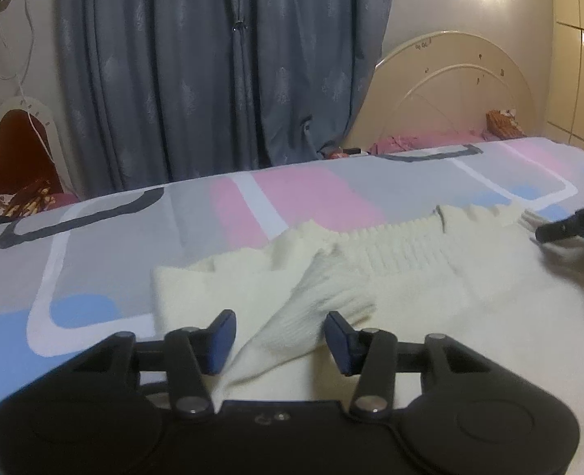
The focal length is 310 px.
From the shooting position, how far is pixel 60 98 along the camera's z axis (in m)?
0.824

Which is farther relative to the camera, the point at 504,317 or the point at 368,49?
the point at 368,49

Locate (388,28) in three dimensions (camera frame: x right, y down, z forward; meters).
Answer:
(0.451, -0.971, 1.116)

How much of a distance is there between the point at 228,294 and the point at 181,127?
3.344ft

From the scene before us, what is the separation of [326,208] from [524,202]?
0.293 m

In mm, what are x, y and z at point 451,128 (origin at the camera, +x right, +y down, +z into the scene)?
(909, -620, 1482)

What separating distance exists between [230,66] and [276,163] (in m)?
0.434

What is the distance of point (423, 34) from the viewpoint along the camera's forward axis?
1.167m

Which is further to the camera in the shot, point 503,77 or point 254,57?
point 503,77

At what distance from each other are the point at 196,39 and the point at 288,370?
3.762 feet

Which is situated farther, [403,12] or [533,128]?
[533,128]

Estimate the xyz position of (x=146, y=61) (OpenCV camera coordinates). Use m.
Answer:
(-0.504, -0.622, 0.845)

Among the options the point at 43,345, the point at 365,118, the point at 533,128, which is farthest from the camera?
the point at 533,128

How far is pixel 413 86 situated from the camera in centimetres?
128.6

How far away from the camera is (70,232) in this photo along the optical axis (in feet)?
0.907

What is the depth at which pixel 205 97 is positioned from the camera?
103.2cm

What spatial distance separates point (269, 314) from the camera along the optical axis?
0.190 meters

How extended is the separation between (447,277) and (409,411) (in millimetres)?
191

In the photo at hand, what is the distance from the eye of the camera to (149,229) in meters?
0.280

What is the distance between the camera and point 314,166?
0.400m

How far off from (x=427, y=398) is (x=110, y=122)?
117.1 centimetres

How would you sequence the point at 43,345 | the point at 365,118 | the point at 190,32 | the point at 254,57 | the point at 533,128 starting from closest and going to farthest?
the point at 43,345 → the point at 190,32 → the point at 254,57 → the point at 365,118 → the point at 533,128

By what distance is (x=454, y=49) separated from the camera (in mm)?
1231
